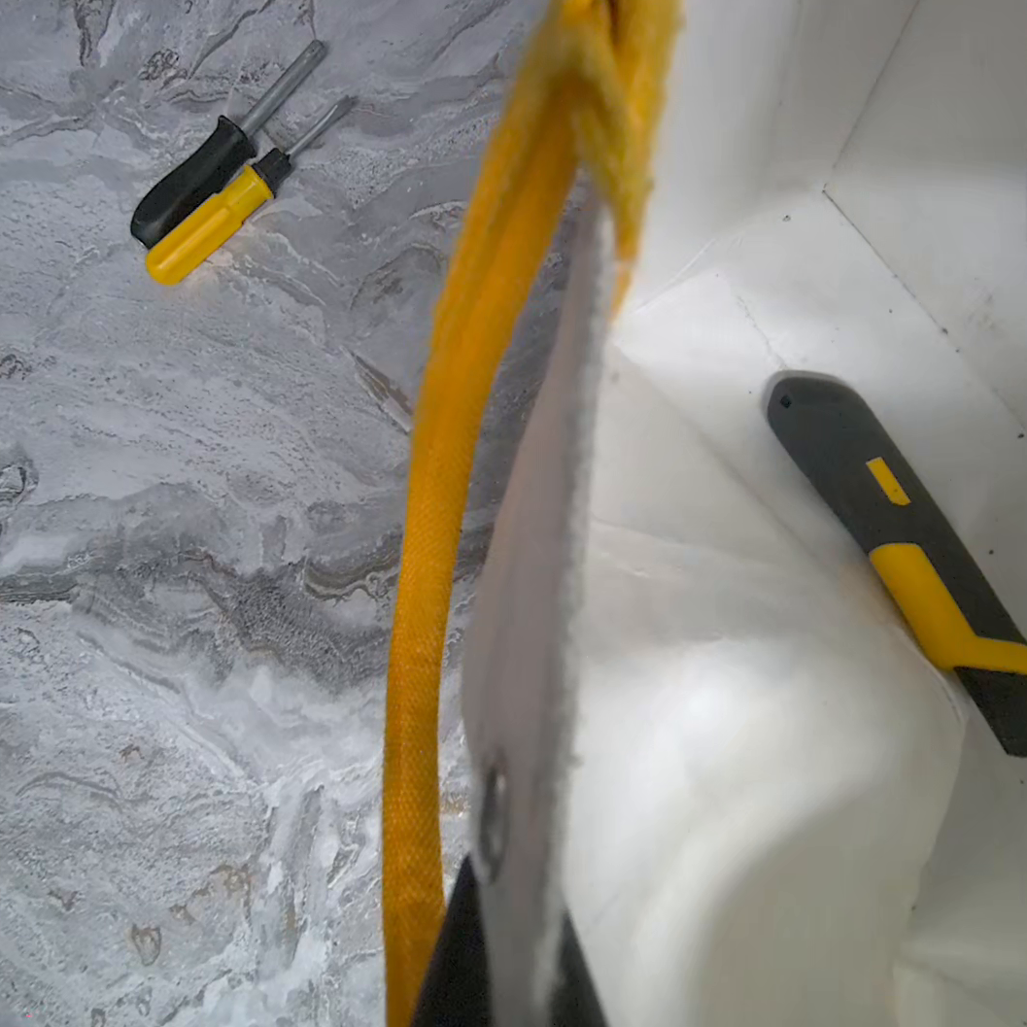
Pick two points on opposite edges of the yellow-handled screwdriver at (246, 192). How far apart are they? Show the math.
Actual size ≈ 14.1 cm
Endpoints: (151, 276), (355, 98)
Size in pixels = √((355 - 151)² + (276 - 98)²) = 271 px
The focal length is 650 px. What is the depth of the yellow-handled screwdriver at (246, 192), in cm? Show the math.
Distance = focal length · actual size / size in pixels = 650 · 14.1 / 271 = 33.8 cm
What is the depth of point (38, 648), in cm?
31.6
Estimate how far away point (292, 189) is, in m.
0.35
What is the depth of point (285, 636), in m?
0.30
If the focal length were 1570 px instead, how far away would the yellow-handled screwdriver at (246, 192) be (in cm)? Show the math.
Distance = focal length · actual size / size in pixels = 1570 · 14.1 / 271 = 81.7 cm
